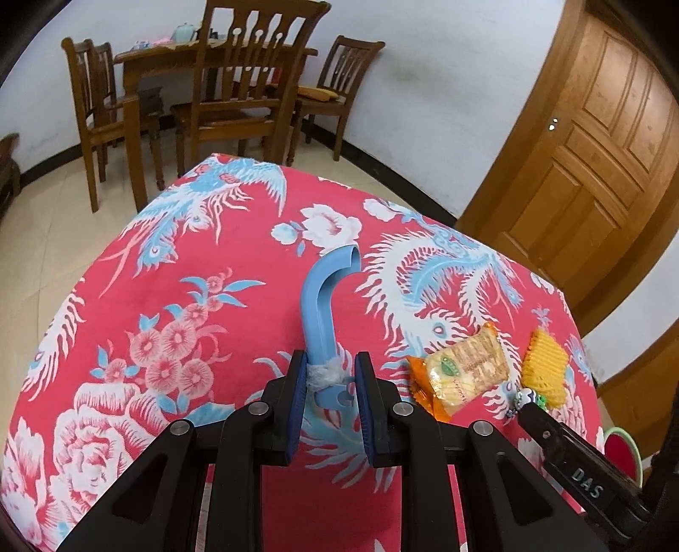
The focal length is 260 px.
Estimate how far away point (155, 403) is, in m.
0.105
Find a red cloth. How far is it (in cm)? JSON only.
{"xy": [180, 322], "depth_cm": 13.8}
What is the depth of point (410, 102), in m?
1.193
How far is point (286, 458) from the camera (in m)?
0.064
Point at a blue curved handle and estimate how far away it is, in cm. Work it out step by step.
Position in the image: (343, 261)
Endpoints: (308, 363), (339, 247)
Size in the image = sqrt((339 - 308)**2 + (363 - 247)**2) = 120 px
Real size ~ 5.4 cm
Depth = focal length * real size / size in the image = 260 * 5.4 / 120 = 11.7 cm
